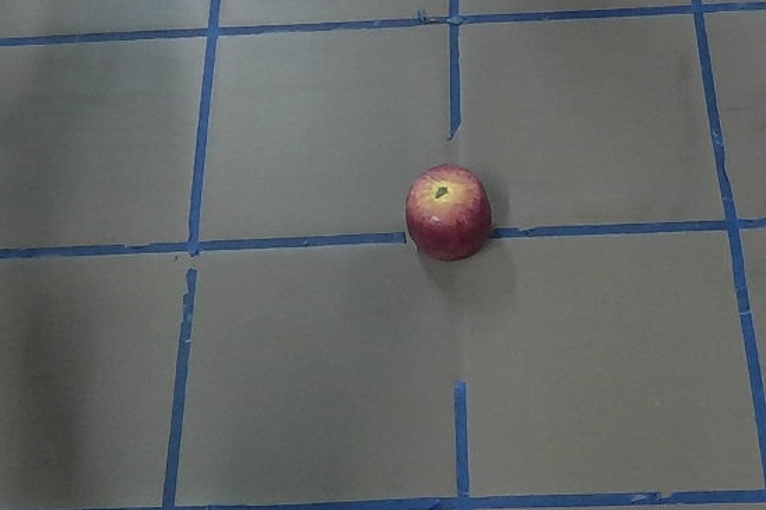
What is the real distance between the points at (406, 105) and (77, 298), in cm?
35.3
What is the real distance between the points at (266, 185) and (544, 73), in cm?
28.8
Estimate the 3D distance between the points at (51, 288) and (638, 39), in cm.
60.2
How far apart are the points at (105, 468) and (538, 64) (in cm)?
54.1
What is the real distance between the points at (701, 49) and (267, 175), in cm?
43.6
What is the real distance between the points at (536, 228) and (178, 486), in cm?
37.9
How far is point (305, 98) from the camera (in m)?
0.952
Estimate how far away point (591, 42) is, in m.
0.957
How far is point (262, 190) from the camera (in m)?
0.914
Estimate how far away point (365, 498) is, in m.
0.791
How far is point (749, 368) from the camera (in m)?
0.820
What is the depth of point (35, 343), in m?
0.864
